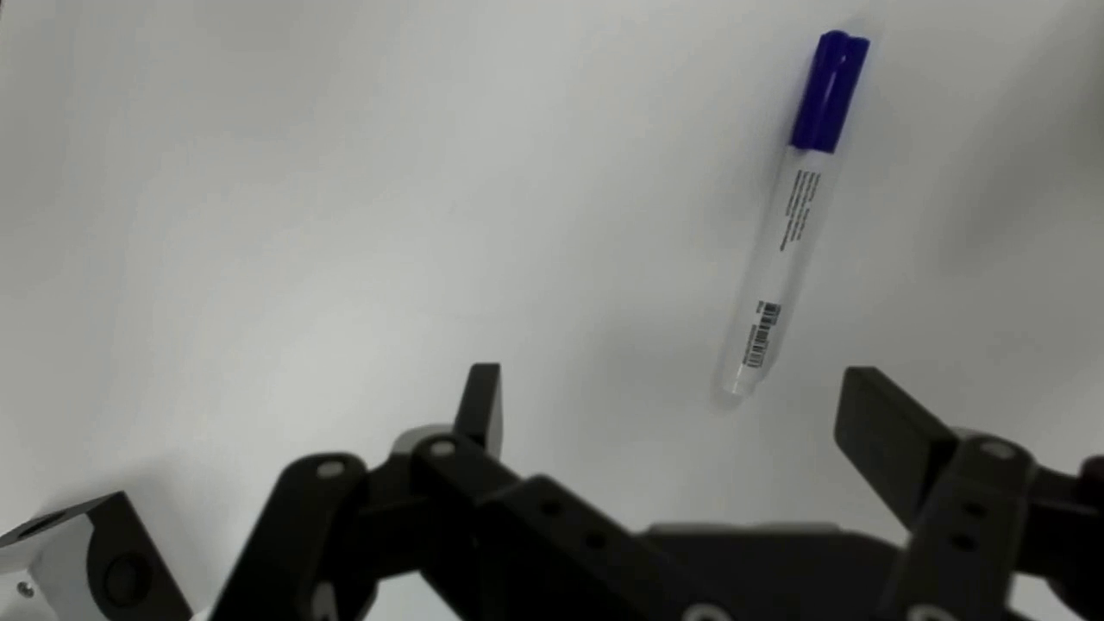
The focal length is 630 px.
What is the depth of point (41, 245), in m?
0.30
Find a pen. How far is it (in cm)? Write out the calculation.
Position in the image: (783, 244)
Endpoints: (735, 396), (850, 35)
Size in the image = sqrt((850 - 735)^2 + (396 - 35)^2) = 379 px
True size: about 13.3 cm
Distance from the camera = focal length * true size / size in the image = 630 * 13.3 / 379 = 22.1 cm
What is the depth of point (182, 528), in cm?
32.9
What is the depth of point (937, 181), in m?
0.23
